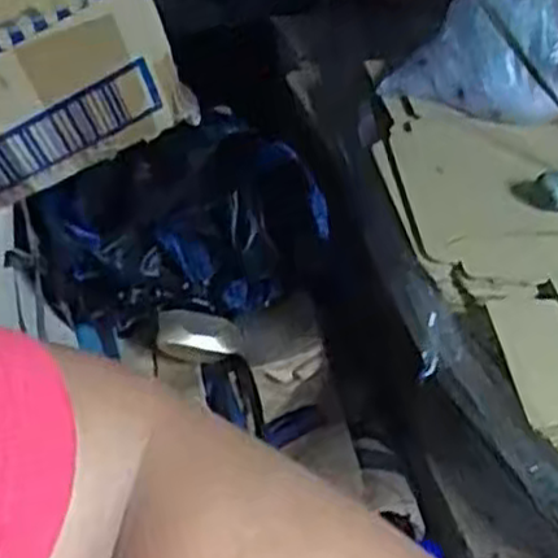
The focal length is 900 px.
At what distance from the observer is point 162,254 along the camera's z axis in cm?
57.4

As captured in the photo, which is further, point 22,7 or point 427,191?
point 427,191

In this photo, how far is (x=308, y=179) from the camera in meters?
0.552

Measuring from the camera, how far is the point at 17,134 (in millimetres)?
450

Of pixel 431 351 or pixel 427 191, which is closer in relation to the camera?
pixel 431 351

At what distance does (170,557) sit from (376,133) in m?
0.409

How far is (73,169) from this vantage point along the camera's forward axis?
492 millimetres

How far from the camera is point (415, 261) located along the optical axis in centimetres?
49.2

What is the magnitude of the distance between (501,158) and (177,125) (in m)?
0.194

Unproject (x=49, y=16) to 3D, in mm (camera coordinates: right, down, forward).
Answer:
(-101, -116, 410)

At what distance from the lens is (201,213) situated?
55.3cm

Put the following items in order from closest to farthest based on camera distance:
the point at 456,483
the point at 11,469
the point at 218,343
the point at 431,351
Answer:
the point at 11,469, the point at 431,351, the point at 218,343, the point at 456,483

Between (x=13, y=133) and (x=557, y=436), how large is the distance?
29.5 cm

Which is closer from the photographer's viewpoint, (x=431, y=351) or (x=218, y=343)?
(x=431, y=351)

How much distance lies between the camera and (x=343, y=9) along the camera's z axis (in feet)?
2.637

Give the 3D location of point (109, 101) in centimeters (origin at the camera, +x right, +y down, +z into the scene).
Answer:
(-8.5, -9.0, 46.6)

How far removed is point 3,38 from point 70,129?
7.2cm

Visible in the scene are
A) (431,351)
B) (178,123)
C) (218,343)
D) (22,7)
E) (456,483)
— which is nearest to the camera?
(22,7)

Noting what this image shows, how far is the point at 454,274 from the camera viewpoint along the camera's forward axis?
1.557 feet

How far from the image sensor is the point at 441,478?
67.8 centimetres

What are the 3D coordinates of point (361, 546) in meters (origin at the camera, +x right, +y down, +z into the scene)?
(0.020, 0.064, 0.213)

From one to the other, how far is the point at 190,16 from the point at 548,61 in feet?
1.298

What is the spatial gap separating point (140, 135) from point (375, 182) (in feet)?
0.476
